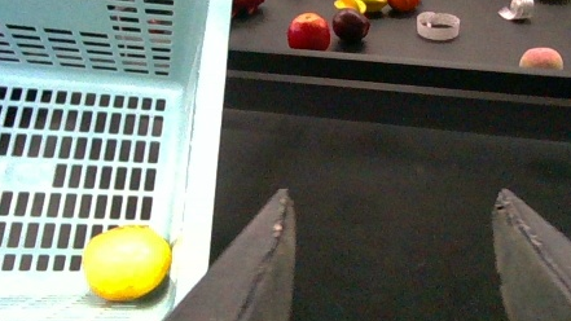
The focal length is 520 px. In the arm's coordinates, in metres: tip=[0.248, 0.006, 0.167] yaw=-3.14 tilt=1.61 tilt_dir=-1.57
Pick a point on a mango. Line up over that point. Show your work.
Mango: pixel (127, 262)
Going straight down, the gripper lands: below the image
Error right in the image: about -0.179 m
Error up in the image: about 0.204 m
Image right, in the arm's axes = (cos(yaw), sin(yaw)) = (cos(-3.14), sin(-3.14)) = (-1.000, -0.002)
Image up, in the arm's axes = (-sin(yaw), cos(yaw)) = (0.002, -1.000)
Move = error right * image right + error up * image up = -0.179 * (-1.000, -0.002) + 0.204 * (0.002, -1.000) = (0.179, -0.204) m
Goal = tip + move = (0.248, 0.006) + (0.179, -0.204) = (0.427, -0.198) m
Length of the move = sqrt(0.179^2 + (-0.204)^2) = 0.271 m
Lined up before the move (within 0.02 m)? 0.271 >= 0.02, so no
